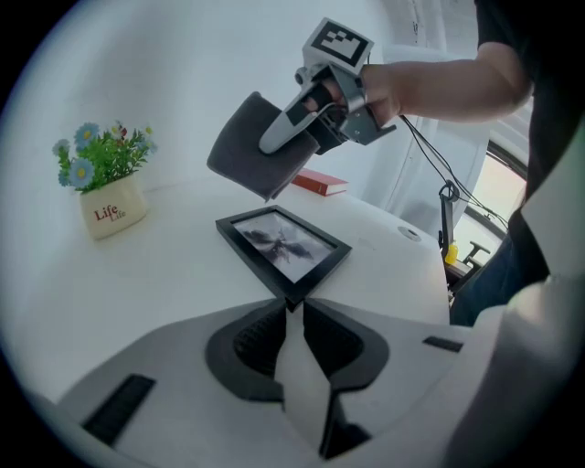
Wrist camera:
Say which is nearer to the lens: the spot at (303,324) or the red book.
the spot at (303,324)
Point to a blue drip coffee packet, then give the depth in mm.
The camera can't see the blue drip coffee packet from here.
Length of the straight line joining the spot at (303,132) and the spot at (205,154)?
345 millimeters
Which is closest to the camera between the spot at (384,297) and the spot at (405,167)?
the spot at (384,297)
